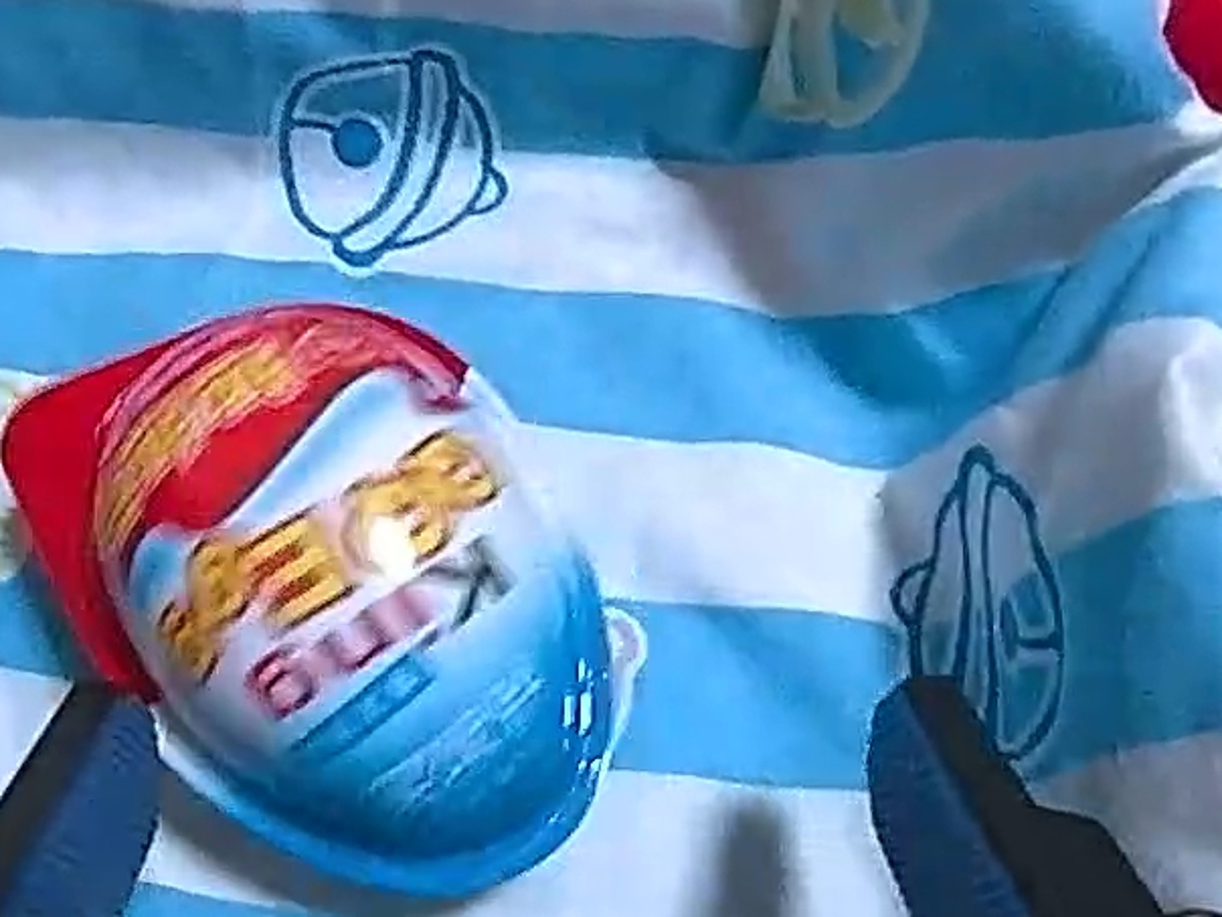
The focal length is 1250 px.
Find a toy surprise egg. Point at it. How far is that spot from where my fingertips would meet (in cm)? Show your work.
Where the fingertips would meet: pixel (534, 716), depth ≈ 12.9 cm
Toy surprise egg: pixel (365, 579), depth ≈ 11.2 cm
Forward = object depth - fingertip depth = 11.2 - 12.9 = -1.7 cm
Right of the fingertips ≈ -1.6 cm
Down from the fingertips ≈ -1.8 cm
Total distance = √(forward² + right² + down²) = √((-1.7)² + (-1.6)² + (-1.8)²) = 2.9 cm
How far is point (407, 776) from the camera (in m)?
0.112
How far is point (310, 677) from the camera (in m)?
0.110
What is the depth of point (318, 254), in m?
0.183
